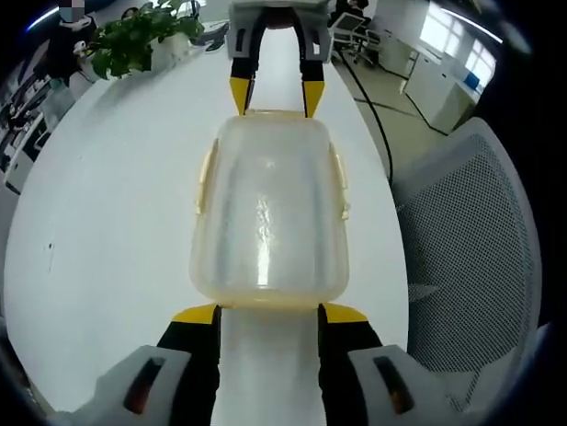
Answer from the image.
(1) What distance is point (370, 138) from the camera at in inches?
Solution: Approximately 11.4 in.
(2) Is point (412, 265) or point (153, 89) the nearer one?
Solution: Point (412, 265).
(3) how far away is point (294, 56) from the camera in this shot
Measure in inches.
Solution: Approximately 17.2 in.
(4) Please tell me the depth of point (250, 316) as seen from the camera. Measure in inches.
Solution: Approximately 6.6 in.
(5) What's the depth of point (284, 132) in this frame in inches?
Solution: Approximately 7.7 in.
(6) So is point (390, 327) further from the camera than 3 in, would you say?
Solution: Yep.
